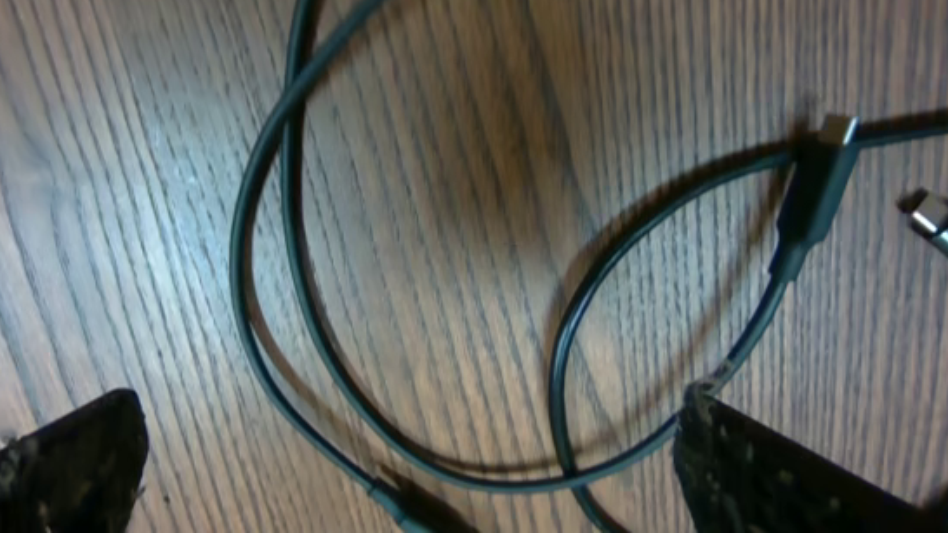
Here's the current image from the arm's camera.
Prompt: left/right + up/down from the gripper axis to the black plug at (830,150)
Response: right: 10.2 centimeters; up: 2.8 centimeters

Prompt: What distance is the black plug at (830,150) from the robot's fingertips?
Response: 12.1 centimeters

